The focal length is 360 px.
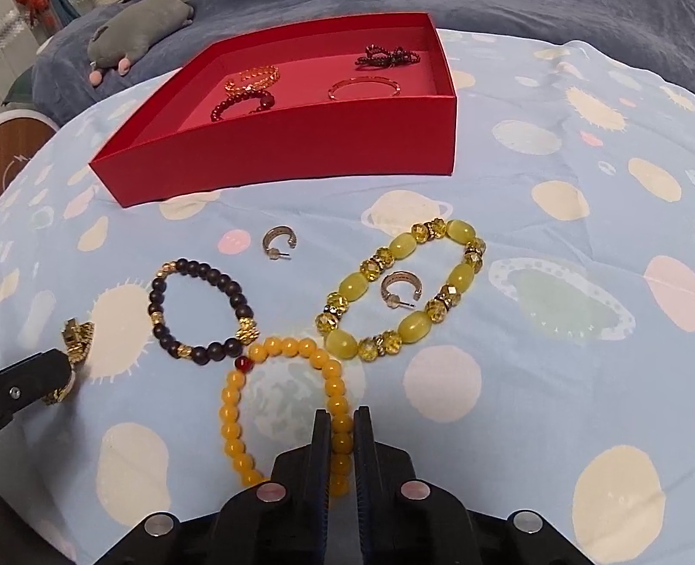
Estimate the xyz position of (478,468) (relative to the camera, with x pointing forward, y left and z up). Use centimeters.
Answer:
(10.8, -4.6, -6.3)

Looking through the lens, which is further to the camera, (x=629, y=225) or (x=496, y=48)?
(x=496, y=48)

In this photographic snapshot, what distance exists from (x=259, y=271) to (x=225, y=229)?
0.043 m

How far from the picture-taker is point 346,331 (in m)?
0.147

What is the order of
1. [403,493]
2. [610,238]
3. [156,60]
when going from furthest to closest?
[156,60] > [610,238] > [403,493]

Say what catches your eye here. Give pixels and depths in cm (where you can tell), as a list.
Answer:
- yellow-green bracelet (411, 324)
- watch (74, 340): 16.0 cm
- orange bead bracelet (229, 407)
- black bead bracelet (223, 284)

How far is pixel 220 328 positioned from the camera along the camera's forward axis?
0.520 ft

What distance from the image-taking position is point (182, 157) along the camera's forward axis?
0.652 ft

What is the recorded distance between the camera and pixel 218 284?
0.171 meters

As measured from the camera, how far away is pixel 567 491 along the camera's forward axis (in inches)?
3.75

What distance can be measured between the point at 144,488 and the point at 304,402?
0.081 m

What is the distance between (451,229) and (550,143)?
0.120 meters

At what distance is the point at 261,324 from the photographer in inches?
6.15

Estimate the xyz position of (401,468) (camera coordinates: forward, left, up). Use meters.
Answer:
(0.081, -0.014, -0.046)

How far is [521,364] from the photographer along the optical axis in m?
0.127

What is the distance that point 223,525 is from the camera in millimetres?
56

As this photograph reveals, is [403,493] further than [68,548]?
No

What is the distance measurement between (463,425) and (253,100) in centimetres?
31.7
